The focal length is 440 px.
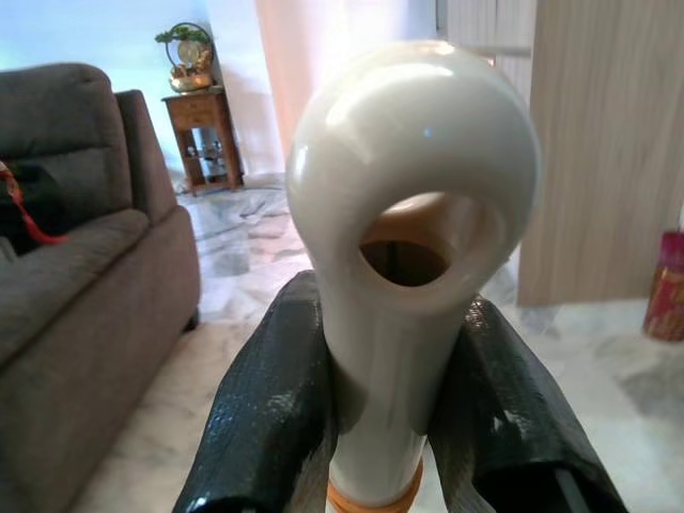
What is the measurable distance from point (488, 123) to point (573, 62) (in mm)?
1236

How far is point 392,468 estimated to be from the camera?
0.089 metres

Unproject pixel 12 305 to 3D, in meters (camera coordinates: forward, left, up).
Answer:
(0.827, 0.637, -0.095)

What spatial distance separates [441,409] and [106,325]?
106.9 centimetres

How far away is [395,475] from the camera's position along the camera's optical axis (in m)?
0.092

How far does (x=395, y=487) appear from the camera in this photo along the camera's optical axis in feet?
0.320

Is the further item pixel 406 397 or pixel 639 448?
pixel 639 448

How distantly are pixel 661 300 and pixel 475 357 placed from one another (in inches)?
54.17

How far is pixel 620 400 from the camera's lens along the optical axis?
1047 mm

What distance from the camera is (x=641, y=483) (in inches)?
33.98

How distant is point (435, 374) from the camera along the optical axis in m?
0.068

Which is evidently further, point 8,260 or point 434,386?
point 8,260

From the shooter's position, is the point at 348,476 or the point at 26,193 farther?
the point at 26,193

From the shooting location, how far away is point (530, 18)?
1.106 m

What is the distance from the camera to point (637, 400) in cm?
104.0

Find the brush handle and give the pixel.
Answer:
(413, 268)

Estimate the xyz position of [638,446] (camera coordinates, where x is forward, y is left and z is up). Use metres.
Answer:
(0.932, -0.621, -0.407)

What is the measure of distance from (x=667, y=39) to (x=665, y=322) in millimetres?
716
